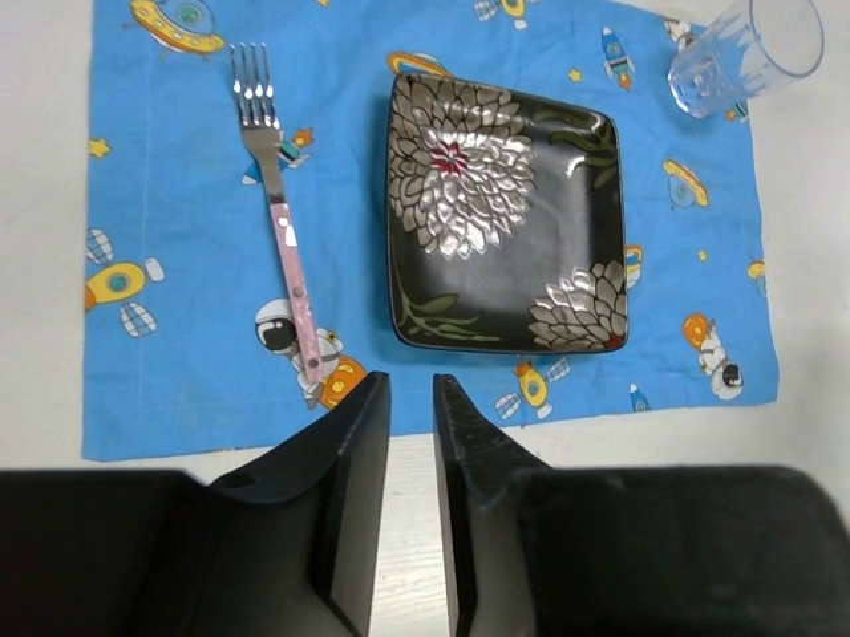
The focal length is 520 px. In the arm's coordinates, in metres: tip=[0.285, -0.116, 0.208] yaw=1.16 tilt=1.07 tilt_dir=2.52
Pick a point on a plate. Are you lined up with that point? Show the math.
Plate: pixel (506, 199)
Spot straight below the gripper: (313, 394)
Offset right in the picture ~ 0.138 m
Offset up in the picture ~ 0.144 m
Picture right, in the arm's axes = (cos(yaw), sin(yaw)) = (cos(1.16), sin(1.16)) = (0.399, 0.917)
Picture up, in the arm's axes = (-sin(yaw), cos(yaw)) = (-0.917, 0.399)
Move = offset right * picture right + offset up * picture up = 0.138 * (0.399, 0.917) + 0.144 * (-0.917, 0.399) = (-0.077, 0.184) m
Goal = tip + move = (0.285, -0.116) + (-0.077, 0.184) = (0.208, 0.068) m
Length of the move = sqrt((-0.077)**2 + 0.184**2) = 0.199 m
Lined up (within 0.02 m)? 0.199 >= 0.02, so no
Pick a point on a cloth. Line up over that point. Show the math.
Cloth: pixel (187, 308)
Spot straight below the gripper: (313, 394)
Offset right in the picture ~ -0.077 m
Offset up in the picture ~ 0.052 m
Picture right, in the arm's axes = (cos(yaw), sin(yaw)) = (cos(1.16), sin(1.16)) = (0.399, 0.917)
Picture up, in the arm's axes = (-sin(yaw), cos(yaw)) = (-0.917, 0.399)
Move = offset right * picture right + offset up * picture up = -0.077 * (0.399, 0.917) + 0.052 * (-0.917, 0.399) = (-0.078, -0.050) m
Goal = tip + move = (0.285, -0.116) + (-0.078, -0.050) = (0.207, -0.166) m
Length of the move = sqrt((-0.078)**2 + (-0.050)**2) = 0.093 m
Lined up already (within 0.02 m)? 0.093 >= 0.02, so no
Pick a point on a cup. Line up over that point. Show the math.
Cup: pixel (763, 45)
Spot straight below the gripper: (313, 394)
Offset right in the picture ~ 0.323 m
Offset up in the picture ~ 0.264 m
Picture right, in the arm's axes = (cos(yaw), sin(yaw)) = (cos(1.16), sin(1.16)) = (0.399, 0.917)
Picture up, in the arm's axes = (-sin(yaw), cos(yaw)) = (-0.917, 0.399)
Move = offset right * picture right + offset up * picture up = 0.323 * (0.399, 0.917) + 0.264 * (-0.917, 0.399) = (-0.113, 0.402) m
Goal = tip + move = (0.285, -0.116) + (-0.113, 0.402) = (0.172, 0.286) m
Length of the move = sqrt((-0.113)**2 + 0.402**2) = 0.418 m
Lined up already (within 0.02 m)? 0.418 >= 0.02, so no
